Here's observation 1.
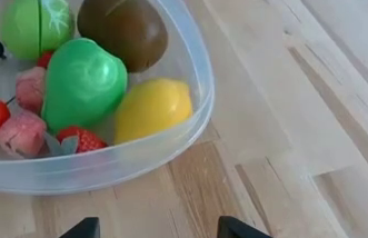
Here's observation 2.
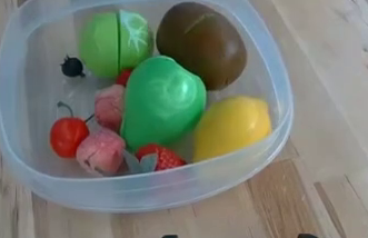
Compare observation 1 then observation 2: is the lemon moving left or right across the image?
right
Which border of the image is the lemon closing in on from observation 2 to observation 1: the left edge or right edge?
left edge
